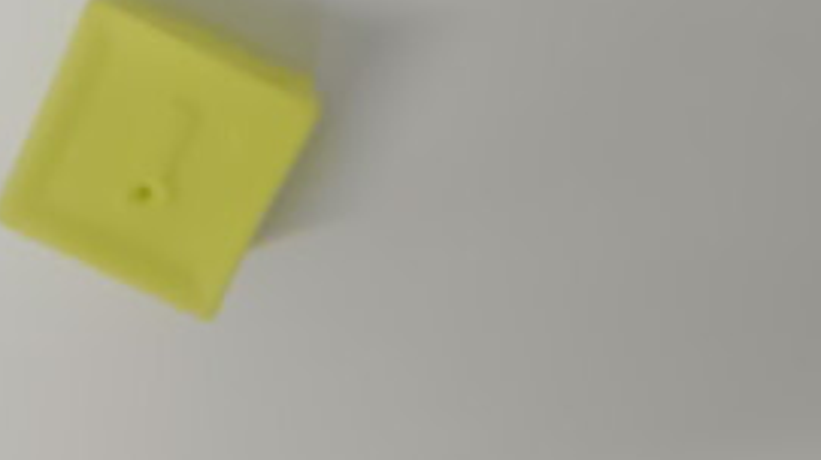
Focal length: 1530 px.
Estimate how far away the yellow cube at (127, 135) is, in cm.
32.3
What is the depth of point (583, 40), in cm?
36.8
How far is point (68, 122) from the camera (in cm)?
32.3
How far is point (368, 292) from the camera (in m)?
0.39
